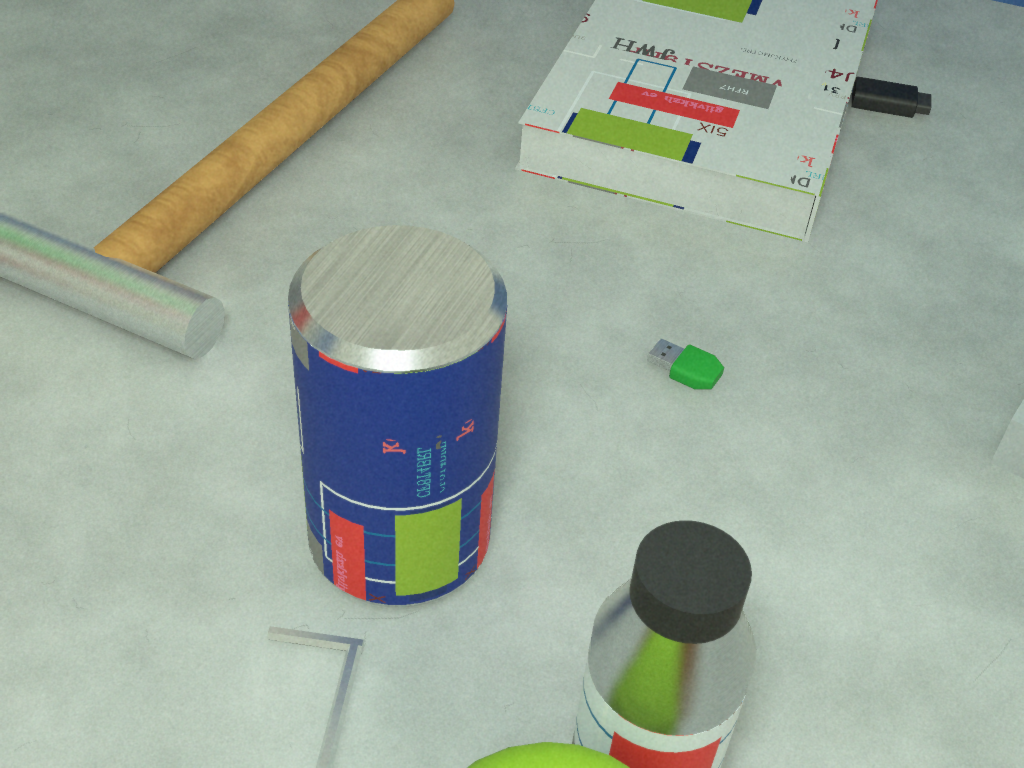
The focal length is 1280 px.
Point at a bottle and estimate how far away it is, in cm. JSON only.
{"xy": [671, 653], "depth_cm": 33.2}
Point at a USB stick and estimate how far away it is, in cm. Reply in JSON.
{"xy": [687, 364], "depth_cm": 53.5}
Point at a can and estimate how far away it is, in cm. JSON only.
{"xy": [398, 409], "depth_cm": 37.6}
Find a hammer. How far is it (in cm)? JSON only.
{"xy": [202, 198], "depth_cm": 57.3}
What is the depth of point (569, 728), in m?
0.420
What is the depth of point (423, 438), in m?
0.386
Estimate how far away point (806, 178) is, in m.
0.601
